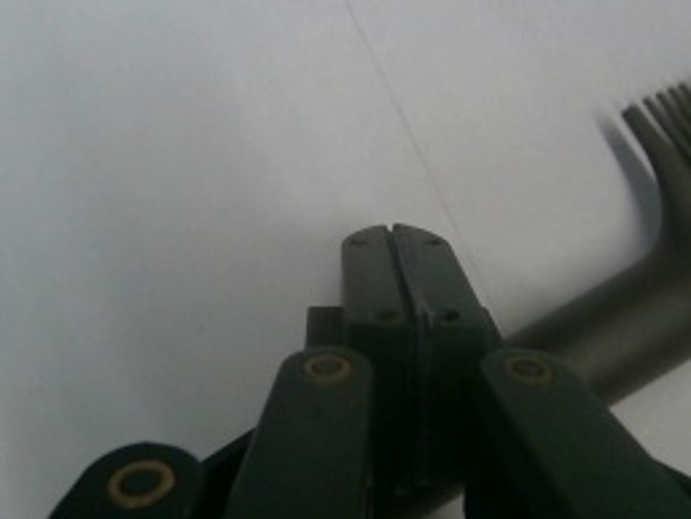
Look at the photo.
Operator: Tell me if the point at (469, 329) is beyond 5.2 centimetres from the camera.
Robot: Yep.
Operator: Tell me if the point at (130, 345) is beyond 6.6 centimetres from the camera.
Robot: Yep.
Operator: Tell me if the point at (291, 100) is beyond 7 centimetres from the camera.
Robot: Yep.
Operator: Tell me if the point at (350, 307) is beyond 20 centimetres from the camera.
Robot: Nope.
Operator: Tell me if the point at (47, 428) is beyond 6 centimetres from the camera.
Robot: Yep.
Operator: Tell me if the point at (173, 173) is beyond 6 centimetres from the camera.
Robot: Yep.
